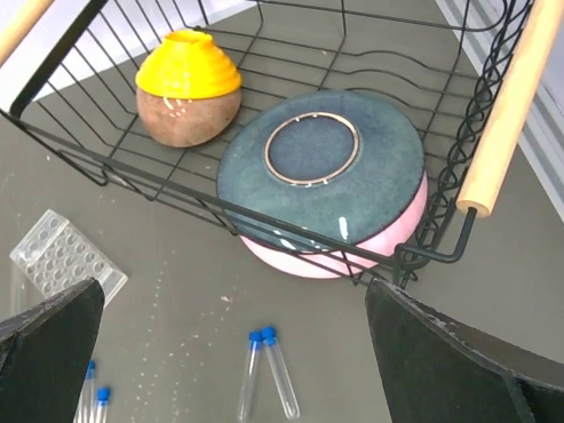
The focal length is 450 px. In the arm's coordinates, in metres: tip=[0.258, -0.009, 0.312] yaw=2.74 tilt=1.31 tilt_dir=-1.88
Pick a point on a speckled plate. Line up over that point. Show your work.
Speckled plate: at (330, 162)
Where the gripper would land: (340, 377)
Error right in the image ≈ 0.013 m, after correcting for the viewing angle (in raw pixels, the point is left of the landing spot)
Error up in the image ≈ 0.186 m
Image right, in the arm's axes = (cos(yaw), sin(yaw)) = (cos(2.74), sin(2.74)) = (-0.920, 0.391)
Image up, in the arm's axes = (-sin(yaw), cos(yaw)) = (-0.391, -0.920)
Move = error right · image right + error up · image up = 0.013 · (-0.920, 0.391) + 0.186 · (-0.391, -0.920) = (-0.085, -0.166) m
Goal = tip + move = (0.258, -0.009) + (-0.085, -0.166) = (0.173, -0.175) m
Distance to move = √((-0.085)² + (-0.166)²) = 0.186 m
Already lined up (within 0.02 m)? 0.186 ≥ 0.02, so no
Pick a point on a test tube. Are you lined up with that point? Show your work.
Test tube: at (288, 402)
Where the gripper would land: (340, 377)
Error right in the image ≈ -0.050 m
Error up in the image ≈ -0.021 m
Image right, in the arm's axes = (cos(yaw), sin(yaw)) = (cos(2.74), sin(2.74)) = (-0.920, 0.391)
Image up, in the arm's axes = (-sin(yaw), cos(yaw)) = (-0.391, -0.920)
Move = error right · image right + error up · image up = -0.050 · (-0.920, 0.391) + (-0.021) · (-0.391, -0.920) = (0.054, 0.000) m
Goal = tip + move = (0.258, -0.009) + (0.054, 0.000) = (0.312, -0.009) m
Distance to move = √(0.054² + 0.000²) = 0.054 m
Lined up (within 0.02 m)? 0.054 ≥ 0.02, so no
